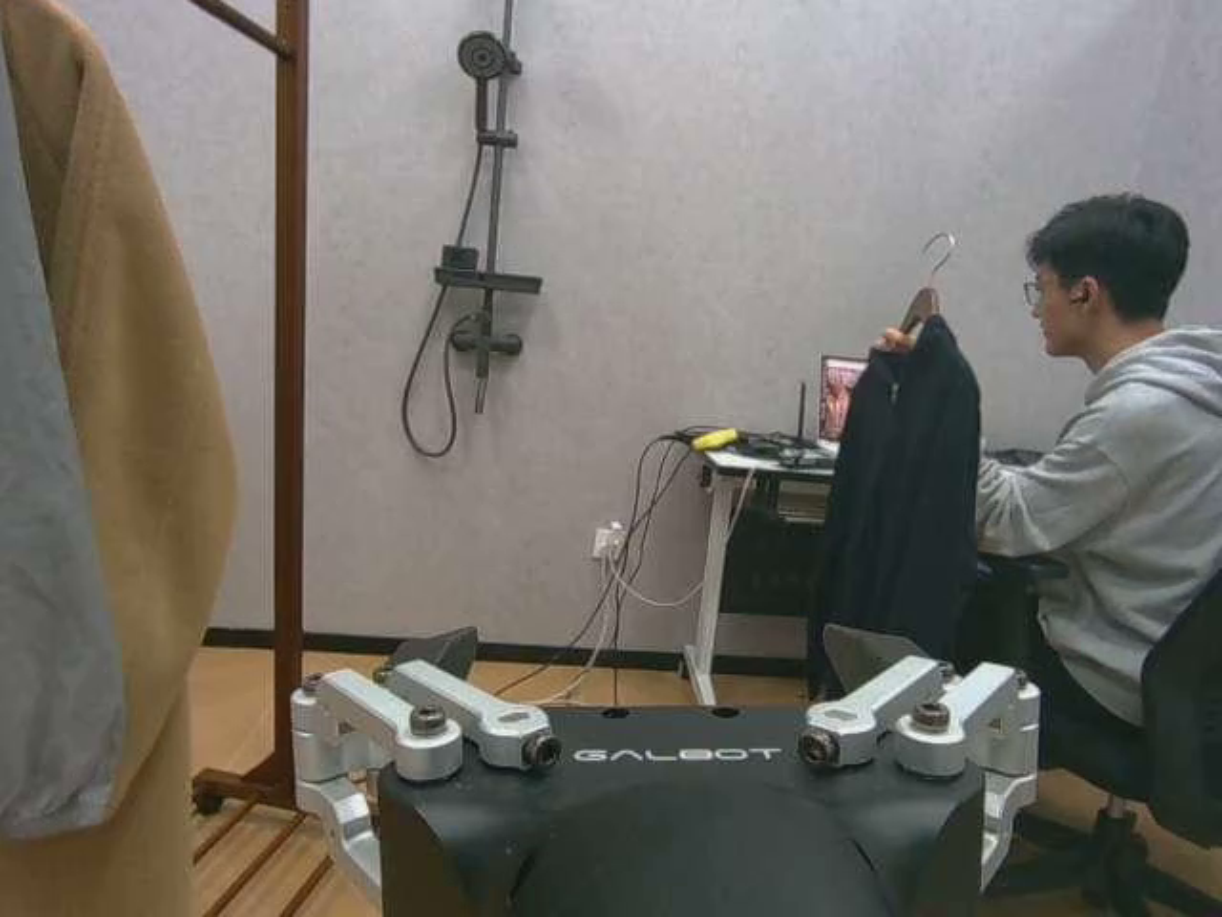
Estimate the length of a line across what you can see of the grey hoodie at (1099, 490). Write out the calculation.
Actual size ≈ 53.6 cm
Edges: (1099, 373), (1099, 700)
Size in the image = 700 - 373 = 327 px
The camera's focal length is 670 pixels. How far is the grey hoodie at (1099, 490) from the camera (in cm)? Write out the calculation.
Depth = focal length × actual size / size in the image = 670 × 53.6 / 327 = 109.8 cm
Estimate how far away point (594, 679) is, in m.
2.014
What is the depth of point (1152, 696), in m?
0.984
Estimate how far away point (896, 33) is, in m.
1.838
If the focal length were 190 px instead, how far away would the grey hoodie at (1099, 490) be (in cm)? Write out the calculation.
Depth = focal length × actual size / size in the image = 190 × 53.6 / 327 = 31.1 cm
